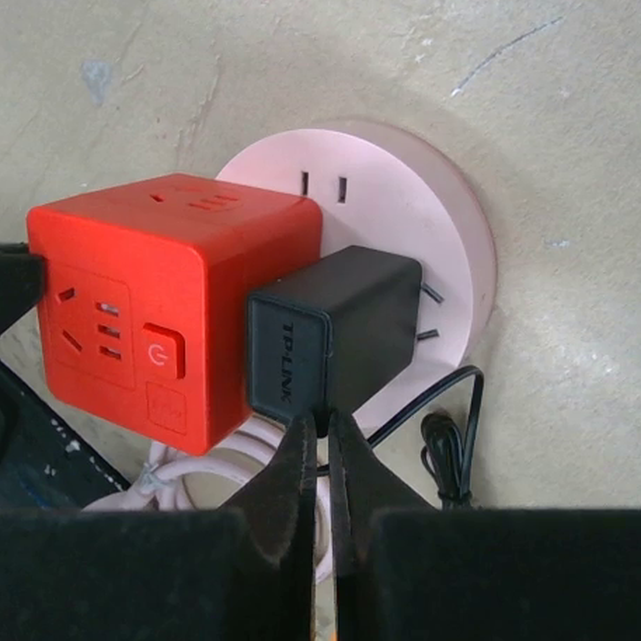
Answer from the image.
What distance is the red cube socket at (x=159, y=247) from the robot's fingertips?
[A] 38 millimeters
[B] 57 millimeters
[B]
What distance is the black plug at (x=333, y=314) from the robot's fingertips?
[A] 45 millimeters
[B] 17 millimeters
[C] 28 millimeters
[C]
